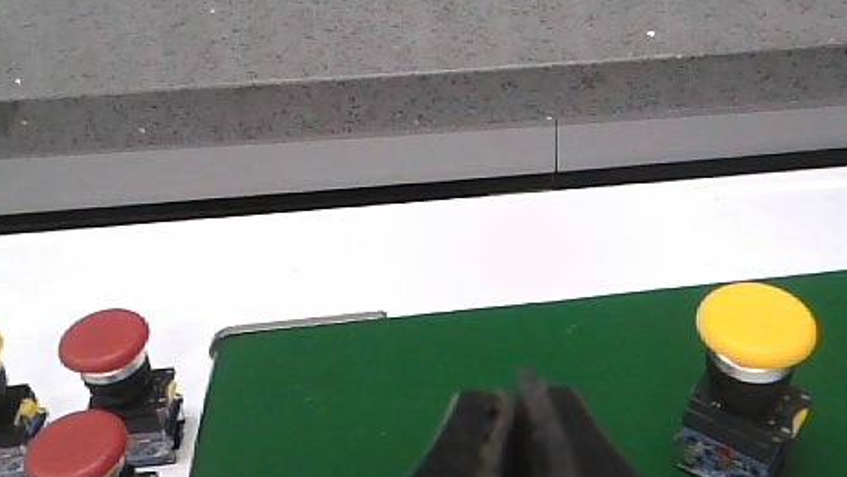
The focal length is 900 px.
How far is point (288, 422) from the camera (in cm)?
36.7
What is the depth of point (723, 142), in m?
0.603
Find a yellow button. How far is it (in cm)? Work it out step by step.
Location: (758, 325)
Edge pixels: (697, 325), (816, 325)
Span in pixels = 816 - 697 = 119 px
Actual span: about 3.8 cm
Depth = focal length * actual span / span in pixels = 900 * 3.8 / 119 = 28.7 cm
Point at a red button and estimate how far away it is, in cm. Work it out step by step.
Location: (101, 343)
Edge pixels: (61, 341), (147, 341)
Span in pixels = 147 - 61 = 86 px
Actual span: about 3.6 cm
Depth = focal length * actual span / span in pixels = 900 * 3.6 / 86 = 37.7 cm
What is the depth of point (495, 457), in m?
0.098
